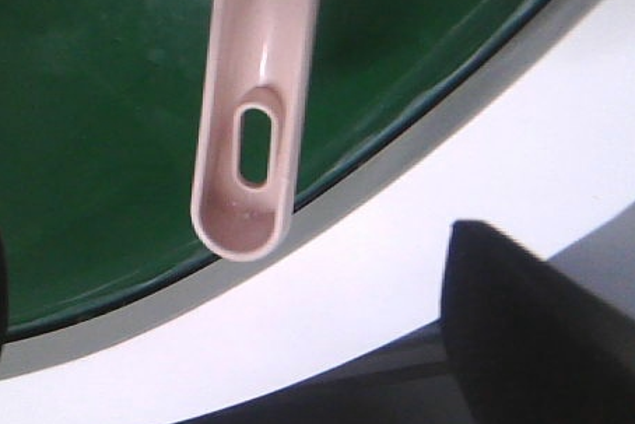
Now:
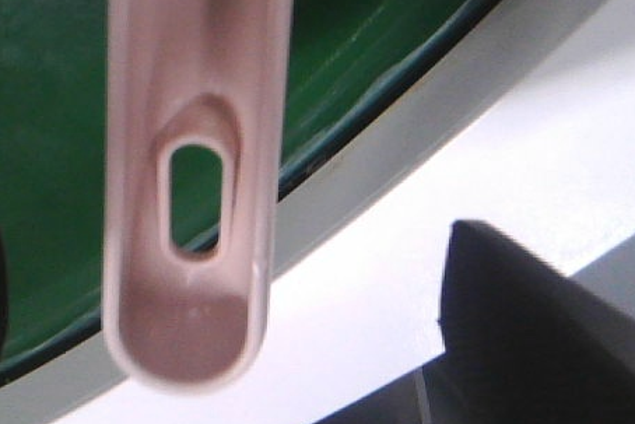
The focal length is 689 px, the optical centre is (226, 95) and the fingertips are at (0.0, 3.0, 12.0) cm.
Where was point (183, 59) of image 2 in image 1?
[254, 60]
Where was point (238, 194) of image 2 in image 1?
[281, 146]
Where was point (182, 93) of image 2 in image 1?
[252, 80]
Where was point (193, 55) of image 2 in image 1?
[260, 57]
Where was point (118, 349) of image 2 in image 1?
[197, 224]
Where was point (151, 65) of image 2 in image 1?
[234, 61]
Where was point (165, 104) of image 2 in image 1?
[241, 85]
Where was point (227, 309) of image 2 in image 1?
[266, 216]
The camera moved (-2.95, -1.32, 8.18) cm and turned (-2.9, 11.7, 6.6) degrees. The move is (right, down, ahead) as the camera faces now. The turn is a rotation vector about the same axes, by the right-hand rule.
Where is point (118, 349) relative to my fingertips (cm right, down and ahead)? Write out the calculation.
In image 1: (197, 224)
Lens distortion: small
Without the rotation = (197, 224) rotated by (2.9, -11.7, -6.6) degrees = (68, 202)
Disparity in y = 202 − 349 = -147 px
Pixels from centre = 202 − 95 = 107 px
Depth = (focal length × move down − pixels from centre × move ahead) / disparity = (689 × (-1.32) − 107 × 8.18) / (-147) = (-909.48 − 875.26) / (-147) = -1784.74 / (-147) = 12.1 cm
Right of the camera = (x − centre x) × depth / focal length = (118 − 226) × 12.1 / 689 = -1.9 cm
Down from the camera = (y − centre y) × depth / focal length = (349 − 95) × 12.1 / 689 = 4.5 cm
From the fingertips = (right, down, depth) − fingertips = (-1.9, 4.5, 12.1) − (0.0, 3.0, 12.0) = (-1.9, 1.5, 0.1) cm
Would the fingertips close on that exact spot? maybe
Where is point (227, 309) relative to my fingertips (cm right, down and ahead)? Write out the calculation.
In image 1: (266, 216)
Lens distortion: small
Without the rotation = (266, 216) rotated by (2.9, -11.7, -6.6) degrees = (137, 184)
Disparity in y = 184 − 309 = -125 px
Pixels from centre = 184 − 95 = 89 px
Depth = (focal length × move down − pixels from centre × move ahead) / disparity = (689 × (-1.32) − 89 × 8.18) / (-125) = (-909.48 − 728.02) / (-125) = -1637.5 / (-125) = 13.1 cm
Right of the camera = (x − centre x) × depth / focal length = (227 − 226) × 13.1 / 689 = 0.0 cm
Down from the camera = (y − centre y) × depth / focal length = (309 − 95) × 13.1 / 689 = 4.1 cm
From the fingertips = (right, down, depth) − fingertips = (0.0, 4.1, 13.1) − (0.0, 3.0, 12.0) = (0.0, 1.1, 1.1) cm
Would the fingertips close on that exact spot? maybe
